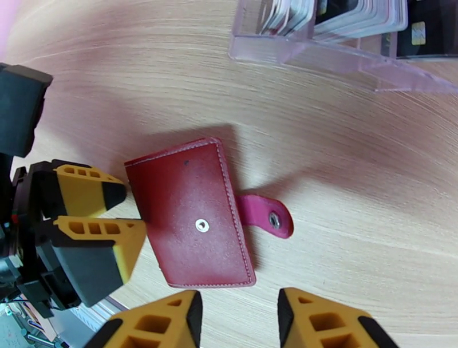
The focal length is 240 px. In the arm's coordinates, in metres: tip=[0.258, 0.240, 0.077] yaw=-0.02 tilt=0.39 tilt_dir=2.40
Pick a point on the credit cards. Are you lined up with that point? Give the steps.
Credit cards: pixel (320, 14)
Spot straight below the gripper: (272, 230)
Gap right in the picture ≈ 0.028 m
Gap up in the picture ≈ 0.114 m
Picture right, in the arm's axes = (cos(yaw), sin(yaw)) = (cos(-0.02), sin(-0.02)) = (1.000, -0.020)
Picture up, in the arm's axes = (-sin(yaw), cos(yaw)) = (0.020, 1.000)
Move = gap right × picture right + gap up × picture up = 0.028 × (1.000, -0.020) + 0.114 × (0.020, 1.000) = (0.030, 0.113) m
Goal = tip + move = (0.258, 0.240) + (0.030, 0.113) = (0.288, 0.353) m
Distance to move = √(0.030² + 0.113²) = 0.117 m
Lined up (within 0.02 m)? 0.117 ≥ 0.02, so no
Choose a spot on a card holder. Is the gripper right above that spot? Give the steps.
Card holder: pixel (188, 218)
Spot straight below the gripper: (272, 230)
Gap right in the picture ≈ -0.052 m
Gap up in the picture ≈ 0.009 m
Picture right, in the arm's axes = (cos(yaw), sin(yaw)) = (cos(-0.02), sin(-0.02)) = (1.000, -0.020)
Picture up, in the arm's axes = (-sin(yaw), cos(yaw)) = (0.020, 1.000)
Move = gap right × picture right + gap up × picture up = -0.052 × (1.000, -0.020) + 0.009 × (0.020, 1.000) = (-0.052, 0.010) m
Goal = tip + move = (0.258, 0.240) + (-0.052, 0.010) = (0.206, 0.250) m
Distance to move = √((-0.052)² + 0.010²) = 0.053 m
Lined up (within 0.02 m)? 0.053 ≥ 0.02, so no
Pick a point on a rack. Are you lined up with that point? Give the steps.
Rack: pixel (320, 55)
Spot straight below the gripper: (272, 230)
Gap right in the picture ≈ 0.029 m
Gap up in the picture ≈ 0.111 m
Picture right, in the arm's axes = (cos(yaw), sin(yaw)) = (cos(-0.02), sin(-0.02)) = (1.000, -0.020)
Picture up, in the arm's axes = (-sin(yaw), cos(yaw)) = (0.020, 1.000)
Move = gap right × picture right + gap up × picture up = 0.029 × (1.000, -0.020) + 0.111 × (0.020, 1.000) = (0.031, 0.110) m
Goal = tip + move = (0.258, 0.240) + (0.031, 0.110) = (0.289, 0.350) m
Distance to move = √(0.031² + 0.110²) = 0.114 m
Lined up (within 0.02 m)? 0.114 ≥ 0.02, so no
